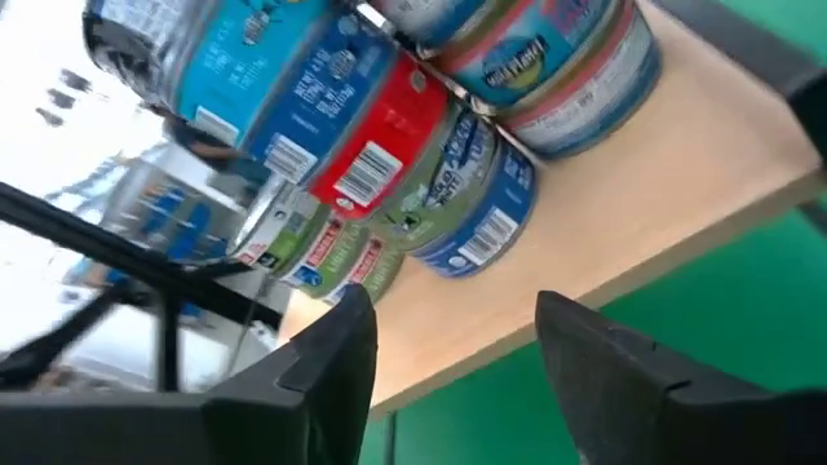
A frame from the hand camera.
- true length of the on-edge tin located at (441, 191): 7.6 centimeters.
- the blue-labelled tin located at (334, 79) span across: 3.1 centimeters.
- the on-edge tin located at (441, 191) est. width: 3.4 centimeters.
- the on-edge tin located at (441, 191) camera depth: 19.4 centimeters.
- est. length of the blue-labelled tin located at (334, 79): 7.5 centimeters.
